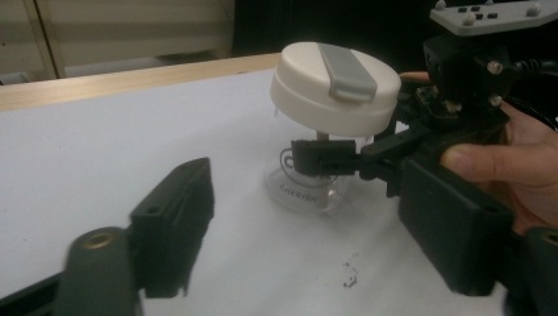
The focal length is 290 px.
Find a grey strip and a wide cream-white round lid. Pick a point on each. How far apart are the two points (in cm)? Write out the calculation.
Grey strip: at (353, 88), depth: about 15.2 cm
Wide cream-white round lid: at (336, 86), depth: about 15.1 cm
Gap across the image: about 0.9 cm
Depth gap = 15.2 - 15.1 = 0.1 cm
Distance = sqrt(gap across the image^2 + depth gap^2) = sqrt(0.9^2 + 0.1^2) = 0.9 cm
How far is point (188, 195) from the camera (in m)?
0.082
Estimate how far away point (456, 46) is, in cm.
15.5
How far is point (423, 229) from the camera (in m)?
0.086
